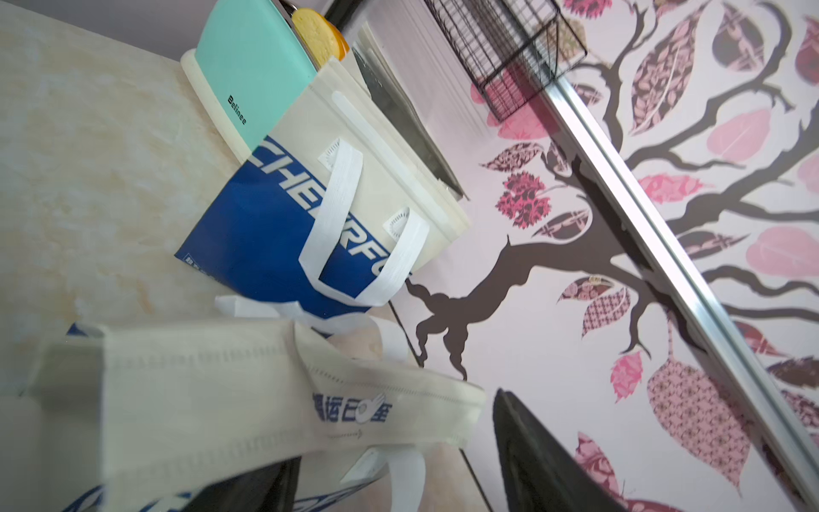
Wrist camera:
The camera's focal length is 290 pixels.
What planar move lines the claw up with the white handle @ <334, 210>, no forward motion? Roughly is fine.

6 cm left, 0 cm up

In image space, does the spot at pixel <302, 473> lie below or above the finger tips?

below

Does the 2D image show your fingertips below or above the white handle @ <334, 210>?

below

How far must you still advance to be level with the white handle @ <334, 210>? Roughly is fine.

17 cm

